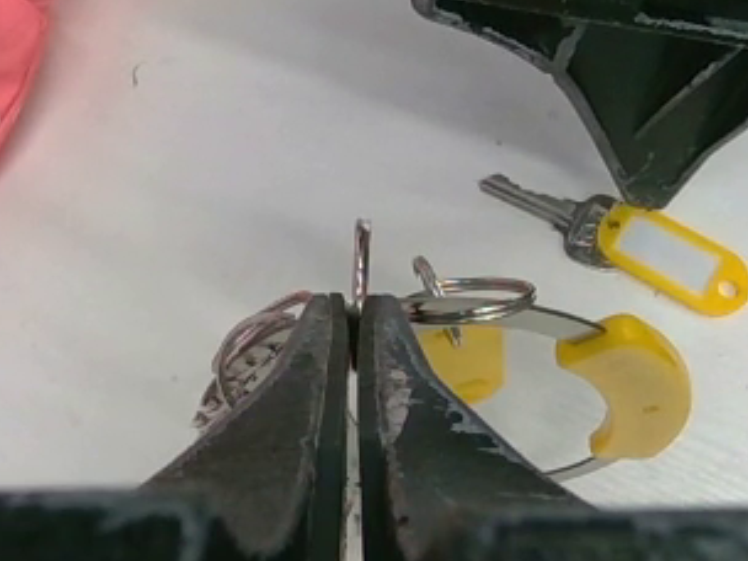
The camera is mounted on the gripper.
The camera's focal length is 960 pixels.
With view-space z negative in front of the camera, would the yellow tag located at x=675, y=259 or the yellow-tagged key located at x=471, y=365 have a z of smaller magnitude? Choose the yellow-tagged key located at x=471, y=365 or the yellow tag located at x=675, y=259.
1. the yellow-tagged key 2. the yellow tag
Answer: 1. the yellow-tagged key
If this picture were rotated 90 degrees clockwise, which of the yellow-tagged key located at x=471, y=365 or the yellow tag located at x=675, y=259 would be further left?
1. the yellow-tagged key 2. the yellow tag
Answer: 1. the yellow-tagged key
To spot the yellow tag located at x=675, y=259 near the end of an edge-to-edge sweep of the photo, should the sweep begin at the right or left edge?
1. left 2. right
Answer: 1. left
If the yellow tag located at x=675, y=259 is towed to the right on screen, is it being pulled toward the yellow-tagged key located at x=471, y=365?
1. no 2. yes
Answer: 1. no
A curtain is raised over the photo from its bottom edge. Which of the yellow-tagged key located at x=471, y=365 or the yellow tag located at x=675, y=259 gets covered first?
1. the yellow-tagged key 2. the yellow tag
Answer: 1. the yellow-tagged key
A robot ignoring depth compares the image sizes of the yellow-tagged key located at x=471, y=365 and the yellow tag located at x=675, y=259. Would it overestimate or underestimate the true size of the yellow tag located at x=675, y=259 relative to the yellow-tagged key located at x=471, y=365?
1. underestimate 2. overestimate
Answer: 1. underestimate
